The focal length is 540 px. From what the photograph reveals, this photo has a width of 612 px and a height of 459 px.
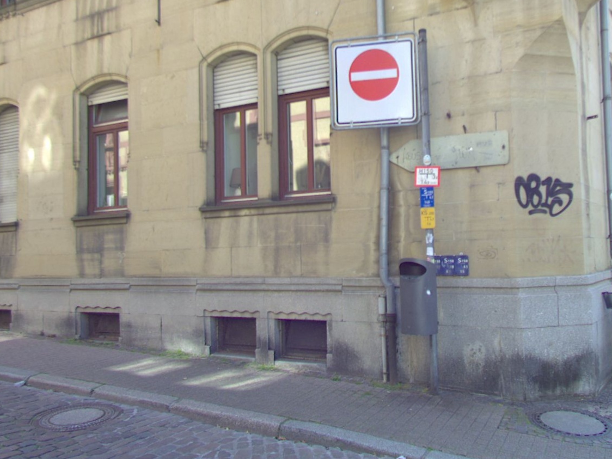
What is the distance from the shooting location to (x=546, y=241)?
5.12 metres

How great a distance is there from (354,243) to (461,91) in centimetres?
190

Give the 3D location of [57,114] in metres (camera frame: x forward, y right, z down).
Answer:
(8.43, -3.73, -1.69)

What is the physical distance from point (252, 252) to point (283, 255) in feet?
1.37

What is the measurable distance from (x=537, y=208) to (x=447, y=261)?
980mm

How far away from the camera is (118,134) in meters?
8.22

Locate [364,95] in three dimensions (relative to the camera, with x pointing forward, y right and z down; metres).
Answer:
(5.53, 0.61, -1.33)

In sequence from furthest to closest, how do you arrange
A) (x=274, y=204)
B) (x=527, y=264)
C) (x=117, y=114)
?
(x=117, y=114), (x=274, y=204), (x=527, y=264)

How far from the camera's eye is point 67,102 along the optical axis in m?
8.35

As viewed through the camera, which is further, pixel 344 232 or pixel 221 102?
pixel 221 102

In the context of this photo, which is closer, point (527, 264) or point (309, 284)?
point (527, 264)

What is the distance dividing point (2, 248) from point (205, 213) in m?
4.21

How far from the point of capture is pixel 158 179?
7387mm

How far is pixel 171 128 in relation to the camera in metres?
7.26

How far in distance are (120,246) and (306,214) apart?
301cm

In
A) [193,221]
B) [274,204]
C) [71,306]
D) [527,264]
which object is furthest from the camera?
[71,306]

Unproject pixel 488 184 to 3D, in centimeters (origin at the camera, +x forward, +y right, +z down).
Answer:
(520, 179, -42)

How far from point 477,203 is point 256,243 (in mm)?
2665

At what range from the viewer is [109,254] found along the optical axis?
306 inches

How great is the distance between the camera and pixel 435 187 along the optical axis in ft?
17.2

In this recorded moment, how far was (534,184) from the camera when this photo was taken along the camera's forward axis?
16.9 ft

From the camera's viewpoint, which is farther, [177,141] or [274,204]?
[177,141]

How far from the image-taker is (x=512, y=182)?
200 inches
